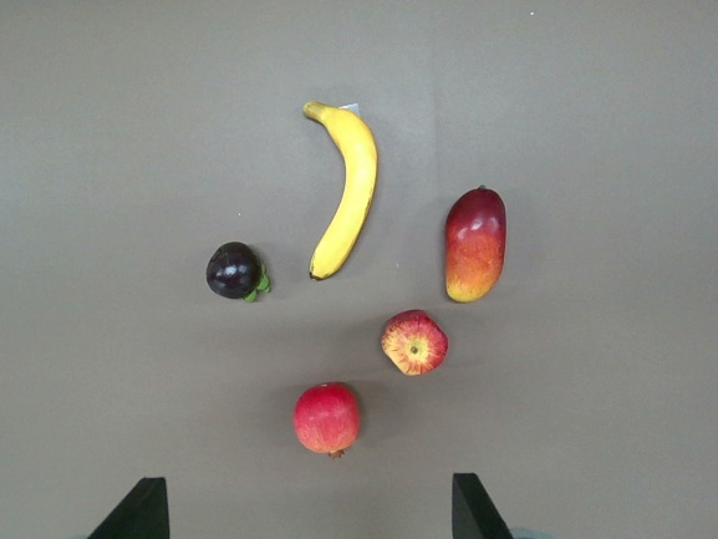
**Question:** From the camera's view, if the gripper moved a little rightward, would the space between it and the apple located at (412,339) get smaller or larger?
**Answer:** Smaller.

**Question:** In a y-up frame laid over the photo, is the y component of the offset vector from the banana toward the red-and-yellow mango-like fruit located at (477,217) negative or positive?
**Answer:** Negative.

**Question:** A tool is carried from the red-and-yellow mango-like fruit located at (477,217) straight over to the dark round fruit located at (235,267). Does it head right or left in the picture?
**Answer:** Left.

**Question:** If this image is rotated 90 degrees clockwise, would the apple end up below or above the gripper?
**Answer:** Below.

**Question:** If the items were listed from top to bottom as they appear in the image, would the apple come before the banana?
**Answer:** No.

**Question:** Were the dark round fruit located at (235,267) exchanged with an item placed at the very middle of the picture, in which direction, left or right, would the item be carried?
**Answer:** Left.

